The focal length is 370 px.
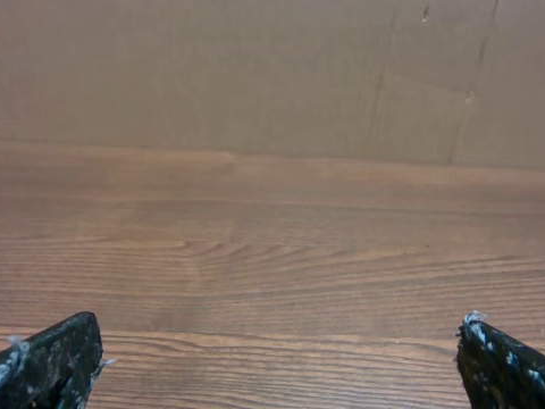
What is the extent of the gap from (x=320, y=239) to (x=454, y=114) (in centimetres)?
34.6

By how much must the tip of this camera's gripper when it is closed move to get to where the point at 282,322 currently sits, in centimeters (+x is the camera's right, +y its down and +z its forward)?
(0.6, 6.6, 21.7)

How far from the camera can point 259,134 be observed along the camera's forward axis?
60.5cm

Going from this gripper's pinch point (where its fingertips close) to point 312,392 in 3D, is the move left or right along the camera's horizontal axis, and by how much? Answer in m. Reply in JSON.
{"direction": "right", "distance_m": 0.026}

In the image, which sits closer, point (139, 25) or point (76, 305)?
point (76, 305)

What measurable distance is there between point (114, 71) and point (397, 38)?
16.79 inches

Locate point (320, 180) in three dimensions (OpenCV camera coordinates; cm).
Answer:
(7.2, -3.6, 54.8)

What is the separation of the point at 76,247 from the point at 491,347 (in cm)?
39.8

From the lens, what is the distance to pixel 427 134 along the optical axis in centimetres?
60.1

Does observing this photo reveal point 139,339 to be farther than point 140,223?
No

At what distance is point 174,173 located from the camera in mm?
544

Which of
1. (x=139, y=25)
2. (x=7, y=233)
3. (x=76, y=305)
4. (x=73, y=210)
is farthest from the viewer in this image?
(x=139, y=25)

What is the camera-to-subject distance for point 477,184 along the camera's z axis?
0.557 m

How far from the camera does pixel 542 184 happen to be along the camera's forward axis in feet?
1.866

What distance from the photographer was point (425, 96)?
1.876 feet

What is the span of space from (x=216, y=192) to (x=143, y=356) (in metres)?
0.257

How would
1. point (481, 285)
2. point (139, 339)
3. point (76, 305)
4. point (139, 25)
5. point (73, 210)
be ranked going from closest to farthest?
point (139, 339) → point (76, 305) → point (481, 285) → point (73, 210) → point (139, 25)

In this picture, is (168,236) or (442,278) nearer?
(442,278)

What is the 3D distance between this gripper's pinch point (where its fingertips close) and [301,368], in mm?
201

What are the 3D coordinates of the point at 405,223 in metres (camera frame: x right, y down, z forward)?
(0.167, 0.023, 0.455)

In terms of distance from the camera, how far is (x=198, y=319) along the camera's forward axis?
311 mm

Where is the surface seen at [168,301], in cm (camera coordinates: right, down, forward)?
(-9.1, 8.5, 32.7)

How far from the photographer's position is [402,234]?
432 mm

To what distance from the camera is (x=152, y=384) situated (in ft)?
0.851

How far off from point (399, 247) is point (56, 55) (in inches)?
21.80

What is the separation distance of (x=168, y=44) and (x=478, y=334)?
56.6 centimetres

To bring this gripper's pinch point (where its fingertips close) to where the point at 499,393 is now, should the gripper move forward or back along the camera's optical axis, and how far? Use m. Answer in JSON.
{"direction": "back", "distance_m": 0.017}
